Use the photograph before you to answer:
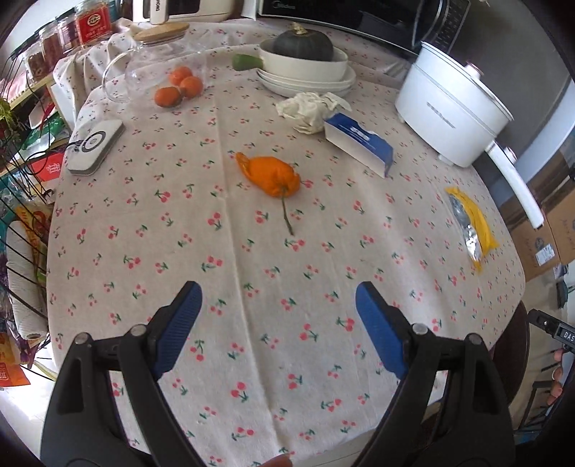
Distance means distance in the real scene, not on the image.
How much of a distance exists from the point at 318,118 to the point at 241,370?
0.280 m

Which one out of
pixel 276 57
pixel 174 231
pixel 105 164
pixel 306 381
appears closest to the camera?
pixel 306 381

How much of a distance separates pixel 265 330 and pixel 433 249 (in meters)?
0.205

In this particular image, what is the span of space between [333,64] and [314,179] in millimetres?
189

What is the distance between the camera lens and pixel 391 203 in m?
0.229

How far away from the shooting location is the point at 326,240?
0.681 ft

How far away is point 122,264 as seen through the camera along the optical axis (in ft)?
0.536

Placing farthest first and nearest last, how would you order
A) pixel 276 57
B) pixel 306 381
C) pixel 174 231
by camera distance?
pixel 276 57
pixel 174 231
pixel 306 381

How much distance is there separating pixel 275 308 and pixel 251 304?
0.066 feet

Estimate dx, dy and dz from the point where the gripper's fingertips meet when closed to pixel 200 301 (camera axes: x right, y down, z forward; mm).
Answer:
(-40, 5, -25)

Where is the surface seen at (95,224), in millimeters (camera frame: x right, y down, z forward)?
(-191, -2, 173)

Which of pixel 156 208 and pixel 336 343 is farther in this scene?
pixel 156 208

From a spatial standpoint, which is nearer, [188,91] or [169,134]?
[169,134]

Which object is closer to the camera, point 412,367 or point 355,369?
point 412,367

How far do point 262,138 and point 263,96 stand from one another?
0.106 m

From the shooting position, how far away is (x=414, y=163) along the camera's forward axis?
0.287 m

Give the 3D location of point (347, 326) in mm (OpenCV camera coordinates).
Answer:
(60, 87, 171)

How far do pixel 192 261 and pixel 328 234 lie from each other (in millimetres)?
128

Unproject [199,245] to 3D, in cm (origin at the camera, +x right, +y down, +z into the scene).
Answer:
(-6.9, 1.7, 18.5)

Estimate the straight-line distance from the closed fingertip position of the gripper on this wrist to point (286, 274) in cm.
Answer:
5.6

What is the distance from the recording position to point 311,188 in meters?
0.235

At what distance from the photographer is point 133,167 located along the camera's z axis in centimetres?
21.3

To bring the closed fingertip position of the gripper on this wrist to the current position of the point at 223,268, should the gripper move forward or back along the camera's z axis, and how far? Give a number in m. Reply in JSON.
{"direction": "forward", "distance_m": 0.049}

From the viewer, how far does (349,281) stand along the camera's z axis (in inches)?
7.52

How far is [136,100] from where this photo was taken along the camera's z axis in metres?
0.271

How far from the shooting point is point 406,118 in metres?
0.326

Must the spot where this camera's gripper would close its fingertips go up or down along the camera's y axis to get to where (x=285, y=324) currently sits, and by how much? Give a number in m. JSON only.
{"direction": "down", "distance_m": 0.045}
